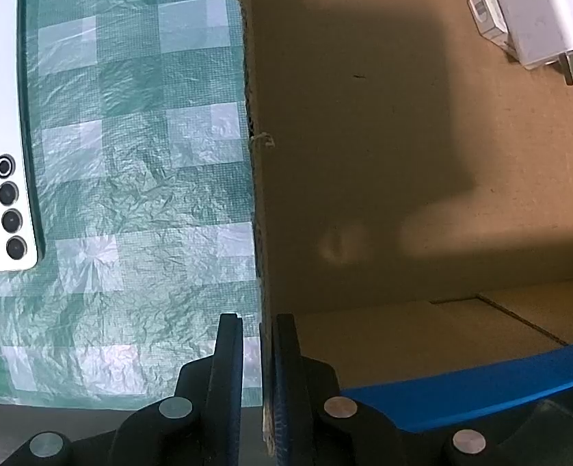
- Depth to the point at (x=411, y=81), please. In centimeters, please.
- Estimated at 20.9 centimeters.
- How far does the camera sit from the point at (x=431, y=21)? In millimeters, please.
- Estimated at 205 millimeters.
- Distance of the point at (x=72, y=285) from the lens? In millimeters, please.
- About 205 millimeters.
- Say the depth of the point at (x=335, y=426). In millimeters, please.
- About 76 millimeters from the camera.
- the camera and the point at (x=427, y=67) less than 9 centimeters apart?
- no
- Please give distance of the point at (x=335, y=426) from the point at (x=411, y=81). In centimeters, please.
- I'd say 18.7 centimeters.
